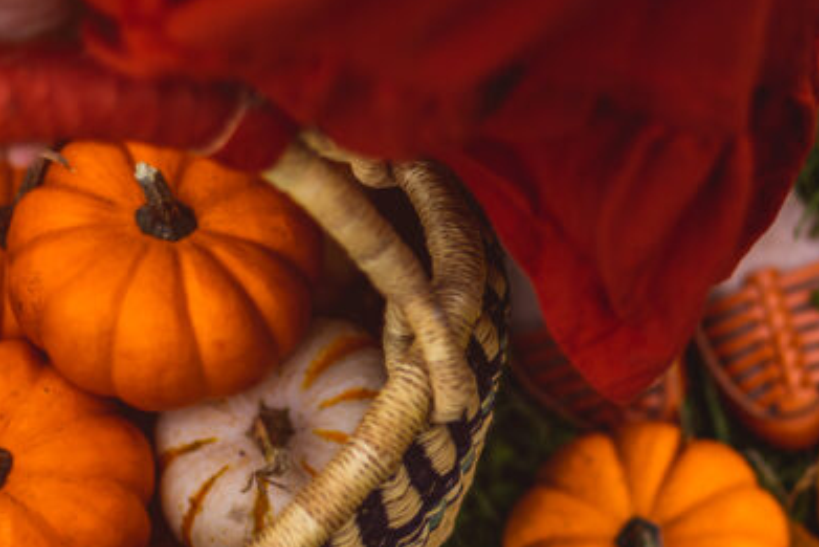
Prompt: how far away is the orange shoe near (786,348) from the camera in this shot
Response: 76.8 cm

